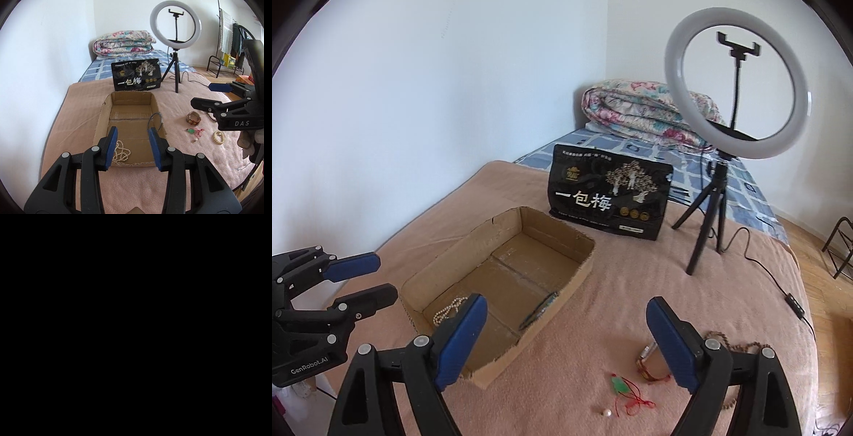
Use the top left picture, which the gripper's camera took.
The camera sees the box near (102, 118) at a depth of 30.3cm.
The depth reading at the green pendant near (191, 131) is 29.7cm.
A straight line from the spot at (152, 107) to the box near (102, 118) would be 18.1cm long.
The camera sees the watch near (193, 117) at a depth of 33.9cm.
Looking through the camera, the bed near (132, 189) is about 18.0cm away.
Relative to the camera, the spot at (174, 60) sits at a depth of 44.7cm.
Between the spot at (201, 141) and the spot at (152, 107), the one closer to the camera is the spot at (201, 141).
